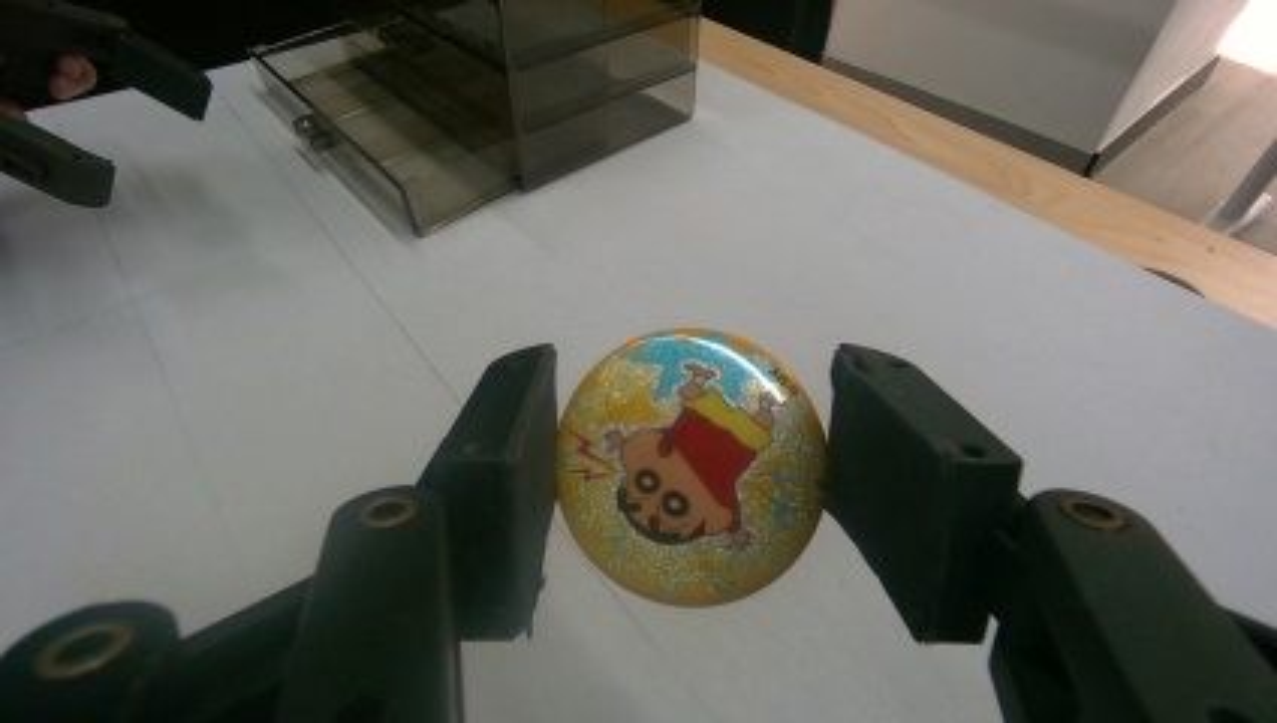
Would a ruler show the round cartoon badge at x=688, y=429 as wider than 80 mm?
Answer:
No
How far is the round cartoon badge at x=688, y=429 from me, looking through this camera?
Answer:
It's 85 mm away.
